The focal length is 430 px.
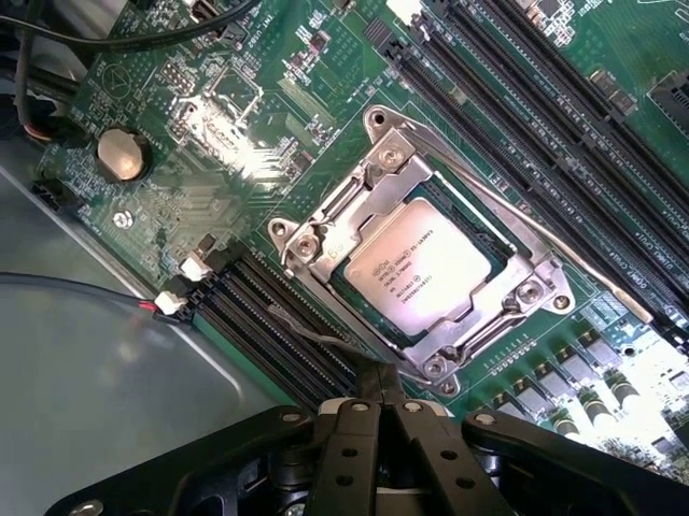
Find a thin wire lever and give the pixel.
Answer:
(507, 205)

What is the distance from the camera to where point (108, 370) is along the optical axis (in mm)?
151

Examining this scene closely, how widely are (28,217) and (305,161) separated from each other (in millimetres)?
117

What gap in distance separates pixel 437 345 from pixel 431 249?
0.128 feet

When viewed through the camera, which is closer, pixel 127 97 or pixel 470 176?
pixel 470 176

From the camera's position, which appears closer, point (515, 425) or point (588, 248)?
point (515, 425)

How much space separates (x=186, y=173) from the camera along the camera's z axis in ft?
0.560

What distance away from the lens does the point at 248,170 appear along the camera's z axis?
165mm

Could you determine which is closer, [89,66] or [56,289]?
[56,289]

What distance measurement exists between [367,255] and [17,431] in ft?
0.408

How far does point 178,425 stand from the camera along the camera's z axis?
6.12 inches

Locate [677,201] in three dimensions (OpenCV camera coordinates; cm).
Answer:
(11.0, -2.0, 13.8)

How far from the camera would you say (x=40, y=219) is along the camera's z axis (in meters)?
0.175

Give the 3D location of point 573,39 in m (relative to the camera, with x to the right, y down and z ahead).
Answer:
(0.072, -0.071, 0.132)

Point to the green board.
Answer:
(215,140)

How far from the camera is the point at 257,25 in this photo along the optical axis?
14.9cm

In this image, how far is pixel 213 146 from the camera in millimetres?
165

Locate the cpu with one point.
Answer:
[417, 264]

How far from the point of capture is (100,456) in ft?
0.429

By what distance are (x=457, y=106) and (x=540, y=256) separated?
0.200ft

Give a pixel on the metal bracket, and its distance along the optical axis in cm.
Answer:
(323, 231), 16.1 cm
